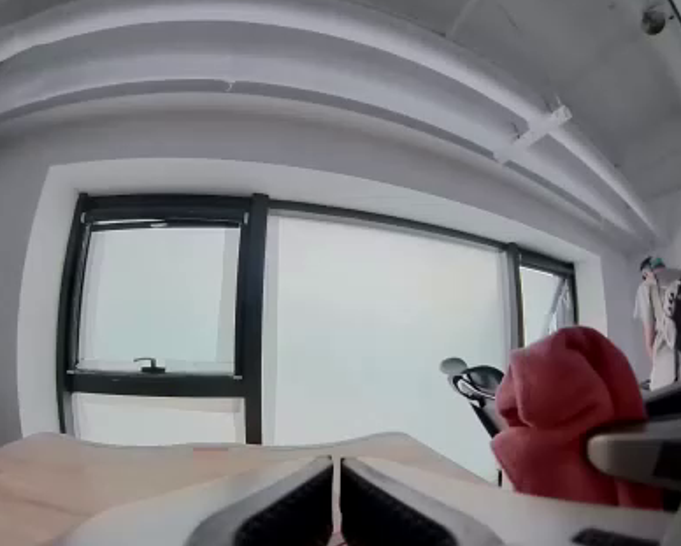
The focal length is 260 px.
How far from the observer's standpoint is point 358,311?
136.9 cm

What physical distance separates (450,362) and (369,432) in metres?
0.598

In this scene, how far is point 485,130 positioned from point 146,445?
7.031ft

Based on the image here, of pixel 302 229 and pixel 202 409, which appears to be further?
pixel 302 229

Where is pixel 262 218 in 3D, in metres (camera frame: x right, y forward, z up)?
(-0.372, 1.263, 0.269)

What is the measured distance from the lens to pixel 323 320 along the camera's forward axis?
1.305 meters

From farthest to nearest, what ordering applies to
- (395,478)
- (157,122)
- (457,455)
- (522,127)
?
(457,455), (522,127), (157,122), (395,478)

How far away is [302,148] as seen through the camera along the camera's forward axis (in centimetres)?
110.5

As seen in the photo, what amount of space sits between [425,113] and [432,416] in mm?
1542

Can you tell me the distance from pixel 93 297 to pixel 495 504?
1.567 m

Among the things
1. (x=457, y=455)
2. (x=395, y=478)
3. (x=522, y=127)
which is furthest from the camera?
(x=457, y=455)

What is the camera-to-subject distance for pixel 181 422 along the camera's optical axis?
970 millimetres

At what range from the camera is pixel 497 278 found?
1720 millimetres

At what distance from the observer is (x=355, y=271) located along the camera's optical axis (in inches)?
56.05

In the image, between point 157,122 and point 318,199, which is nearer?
point 157,122

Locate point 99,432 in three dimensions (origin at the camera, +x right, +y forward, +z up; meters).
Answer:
(-1.153, 0.828, -0.696)

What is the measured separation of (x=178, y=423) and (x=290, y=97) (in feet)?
4.896

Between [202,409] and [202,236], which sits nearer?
[202,409]

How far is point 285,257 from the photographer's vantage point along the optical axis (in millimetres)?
1338

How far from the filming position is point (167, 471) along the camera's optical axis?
1.601 feet

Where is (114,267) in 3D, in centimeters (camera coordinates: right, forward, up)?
(-109.5, 107.4, 7.2)

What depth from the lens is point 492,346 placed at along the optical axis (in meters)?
1.574

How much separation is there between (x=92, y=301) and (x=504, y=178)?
2293mm
